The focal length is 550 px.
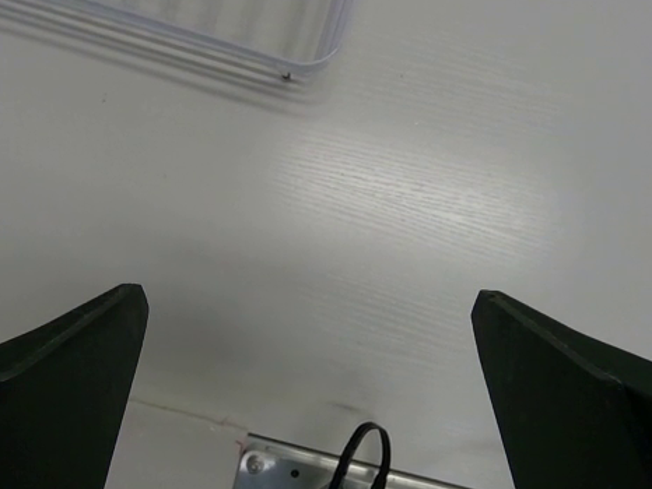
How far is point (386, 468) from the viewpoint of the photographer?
398 mm

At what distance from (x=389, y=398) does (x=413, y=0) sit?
295 mm

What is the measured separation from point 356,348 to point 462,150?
0.166 metres

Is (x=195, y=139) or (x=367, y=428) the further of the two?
(x=195, y=139)

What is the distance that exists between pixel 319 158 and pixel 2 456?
0.337 meters

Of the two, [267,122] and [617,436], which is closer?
[617,436]

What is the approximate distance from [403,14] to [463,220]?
15.8 cm

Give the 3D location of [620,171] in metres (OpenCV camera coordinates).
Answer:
(0.220, -0.055, 0.411)

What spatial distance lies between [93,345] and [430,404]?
1.114 ft

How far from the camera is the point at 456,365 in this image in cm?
41.4

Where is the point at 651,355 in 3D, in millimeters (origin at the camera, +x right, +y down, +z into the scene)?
(245, 84, 419)

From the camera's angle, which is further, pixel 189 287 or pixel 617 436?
pixel 189 287

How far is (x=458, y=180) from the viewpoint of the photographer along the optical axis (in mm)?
407

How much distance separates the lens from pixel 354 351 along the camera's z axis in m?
0.410

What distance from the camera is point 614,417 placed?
0.082 m

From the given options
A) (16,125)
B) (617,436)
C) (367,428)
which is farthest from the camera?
(16,125)

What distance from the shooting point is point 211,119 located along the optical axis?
0.398m

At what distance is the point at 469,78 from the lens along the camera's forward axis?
403mm

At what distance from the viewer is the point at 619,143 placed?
410mm

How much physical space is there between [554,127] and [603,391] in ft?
1.195

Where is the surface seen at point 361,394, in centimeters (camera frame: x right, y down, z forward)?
(2.6, 11.1, 41.2)

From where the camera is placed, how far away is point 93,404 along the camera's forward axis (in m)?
0.115

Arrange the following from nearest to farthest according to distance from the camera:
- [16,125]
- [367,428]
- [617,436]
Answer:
[617,436], [367,428], [16,125]
